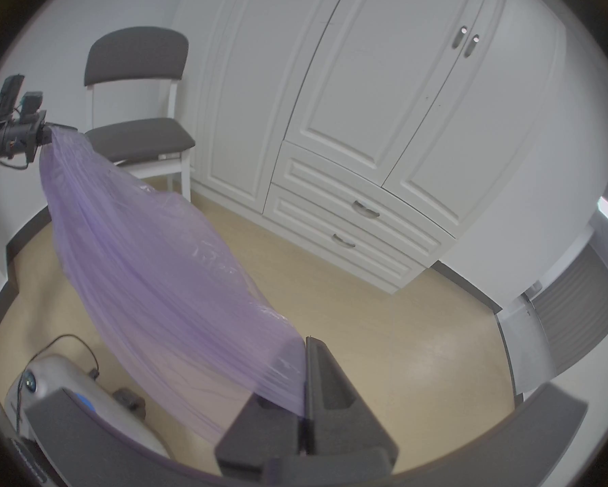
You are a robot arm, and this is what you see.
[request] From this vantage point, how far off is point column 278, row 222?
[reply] approx. 84.2 cm
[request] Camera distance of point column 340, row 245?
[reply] approx. 79.8 cm
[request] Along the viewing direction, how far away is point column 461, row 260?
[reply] approx. 115.8 cm
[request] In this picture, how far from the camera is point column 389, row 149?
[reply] approx. 51.3 cm
